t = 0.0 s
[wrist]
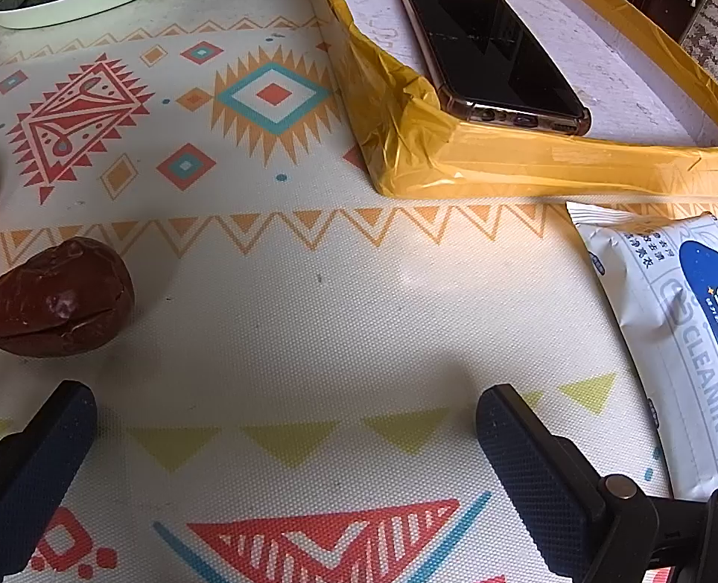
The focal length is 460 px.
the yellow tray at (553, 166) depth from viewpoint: 14.5 cm.
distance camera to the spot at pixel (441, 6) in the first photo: 23.5 cm.
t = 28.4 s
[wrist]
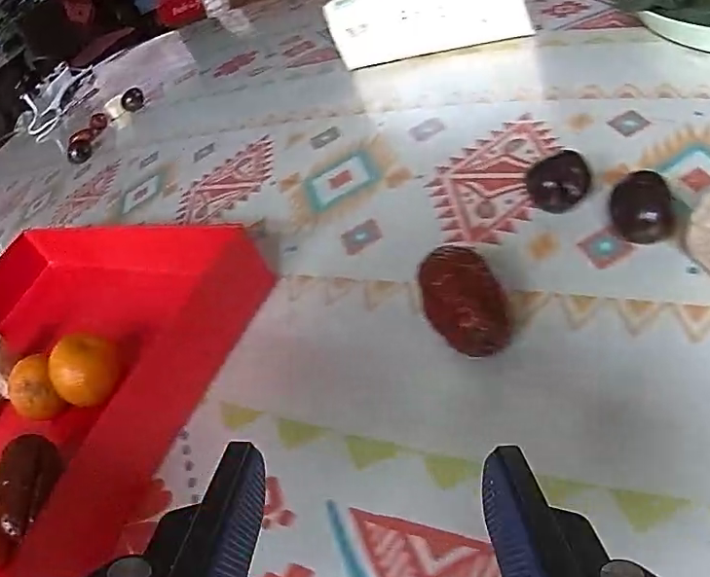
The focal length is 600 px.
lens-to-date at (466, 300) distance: 19.4 cm.
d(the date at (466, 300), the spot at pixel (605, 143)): 12.9 cm.
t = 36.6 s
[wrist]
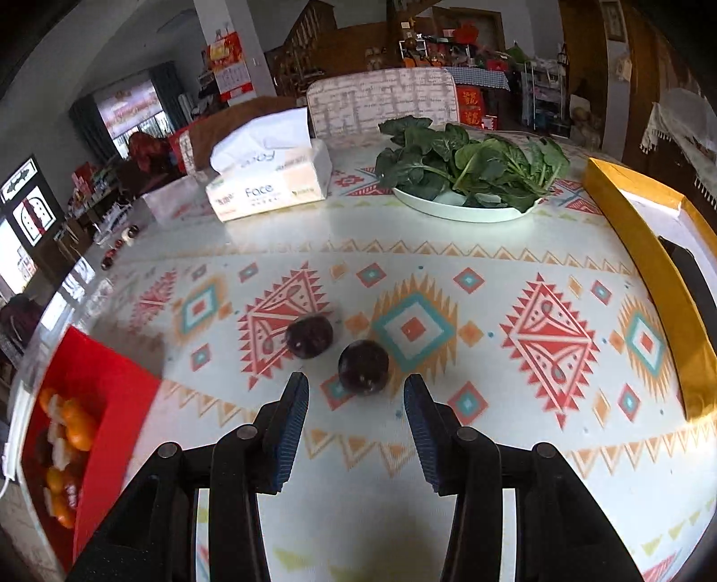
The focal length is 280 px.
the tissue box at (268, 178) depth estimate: 26.4 cm.
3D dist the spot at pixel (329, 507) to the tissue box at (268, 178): 29.5 cm.
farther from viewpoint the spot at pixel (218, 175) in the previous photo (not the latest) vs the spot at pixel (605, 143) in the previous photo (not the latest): The spot at pixel (218, 175) in the previous photo (not the latest).
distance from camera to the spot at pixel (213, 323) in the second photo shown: 24.9 cm.
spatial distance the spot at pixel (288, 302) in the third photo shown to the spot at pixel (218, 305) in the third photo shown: 7.0 cm.
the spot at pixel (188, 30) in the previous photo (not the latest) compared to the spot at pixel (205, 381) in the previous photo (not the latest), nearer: The spot at pixel (205, 381) in the previous photo (not the latest).
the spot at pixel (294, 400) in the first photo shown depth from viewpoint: 11.8 cm.
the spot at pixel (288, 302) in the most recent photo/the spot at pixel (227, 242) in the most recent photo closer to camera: The spot at pixel (288, 302) in the most recent photo.
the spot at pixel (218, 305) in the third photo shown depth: 21.7 cm.
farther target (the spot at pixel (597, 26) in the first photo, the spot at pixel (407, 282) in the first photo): The spot at pixel (597, 26) in the first photo.
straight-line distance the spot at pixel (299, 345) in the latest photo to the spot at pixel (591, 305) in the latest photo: 20.3 cm.
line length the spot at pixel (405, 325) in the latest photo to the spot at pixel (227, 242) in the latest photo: 22.4 cm.
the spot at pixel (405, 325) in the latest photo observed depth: 16.9 cm.
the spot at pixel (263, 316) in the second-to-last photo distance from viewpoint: 26.8 cm.
